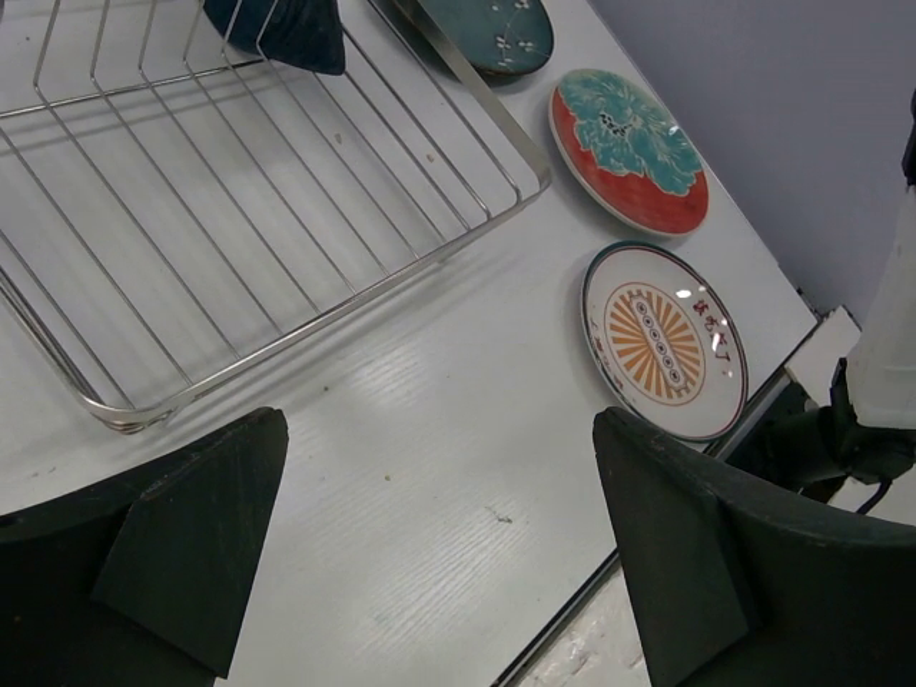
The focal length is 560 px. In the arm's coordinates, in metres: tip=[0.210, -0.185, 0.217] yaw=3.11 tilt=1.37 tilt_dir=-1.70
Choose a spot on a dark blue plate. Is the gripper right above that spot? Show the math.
Dark blue plate: at (304, 35)
Spot straight below the gripper: (290, 527)
Gap right in the picture ≈ -0.047 m (measured in the arm's xy plane; from this camera angle, the point appears right of the landing spot)
Gap up in the picture ≈ 0.305 m
Picture right, in the arm's axes = (cos(yaw), sin(yaw)) = (cos(3.11), sin(3.11)) = (-1.000, 0.032)
Picture up, in the arm's axes = (-sin(yaw), cos(yaw)) = (-0.032, -1.000)
Move = gap right * picture right + gap up * picture up = -0.047 * (-1.000, 0.032) + 0.305 * (-0.032, -1.000) = (0.037, -0.307) m
Target = tip + move = (0.210, -0.185) + (0.037, -0.307) = (0.247, -0.492) m
Length of the move = sqrt(0.037^2 + (-0.307)^2) = 0.309 m
Lined up (within 0.02 m)? 0.309 >= 0.02, so no
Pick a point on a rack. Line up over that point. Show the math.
Rack: at (208, 201)
Spot straight below the gripper: (290, 527)
Gap right in the picture ≈ -0.082 m
Gap up in the picture ≈ 0.202 m
Picture right, in the arm's axes = (cos(yaw), sin(yaw)) = (cos(3.11), sin(3.11)) = (-1.000, 0.032)
Picture up, in the arm's axes = (-sin(yaw), cos(yaw)) = (-0.032, -1.000)
Move = gap right * picture right + gap up * picture up = -0.082 * (-1.000, 0.032) + 0.202 * (-0.032, -1.000) = (0.076, -0.205) m
Target = tip + move = (0.210, -0.185) + (0.076, -0.205) = (0.286, -0.390) m
Length of the move = sqrt(0.076^2 + (-0.205)^2) = 0.219 m
Lined up before moving (within 0.02 m)? 0.219 >= 0.02, so no
